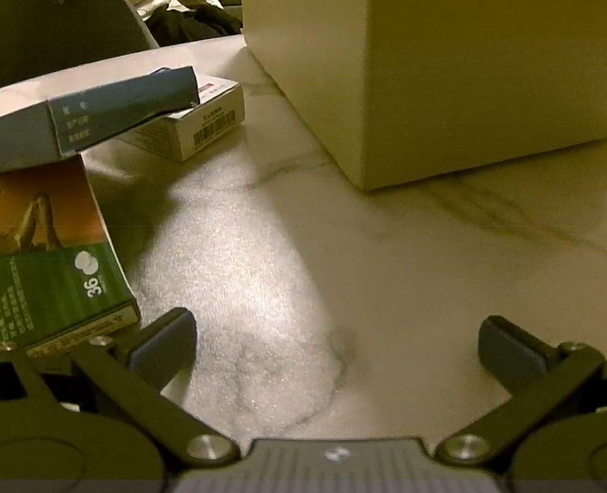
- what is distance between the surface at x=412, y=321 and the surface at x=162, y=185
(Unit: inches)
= 5.9
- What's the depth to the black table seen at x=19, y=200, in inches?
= can't see any black table
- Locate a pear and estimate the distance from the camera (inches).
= not in the image
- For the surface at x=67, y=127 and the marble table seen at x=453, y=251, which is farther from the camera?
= marble table seen at x=453, y=251
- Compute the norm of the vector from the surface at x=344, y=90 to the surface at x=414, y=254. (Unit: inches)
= 3.2
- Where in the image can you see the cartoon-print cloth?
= no cartoon-print cloth visible
